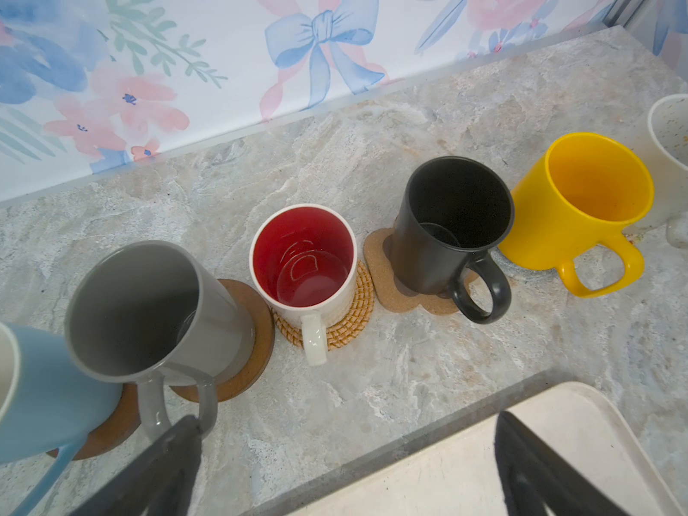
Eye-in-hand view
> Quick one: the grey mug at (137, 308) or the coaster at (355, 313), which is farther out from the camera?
the coaster
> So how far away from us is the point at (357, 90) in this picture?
I'd say 438mm.
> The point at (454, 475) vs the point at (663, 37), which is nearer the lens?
The point at (454, 475) is closer to the camera.
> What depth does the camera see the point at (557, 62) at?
435mm or so.
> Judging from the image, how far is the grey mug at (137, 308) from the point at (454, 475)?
Approximately 279mm.
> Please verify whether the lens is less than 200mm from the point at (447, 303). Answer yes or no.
No.
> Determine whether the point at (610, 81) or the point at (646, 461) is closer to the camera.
The point at (646, 461), I think.
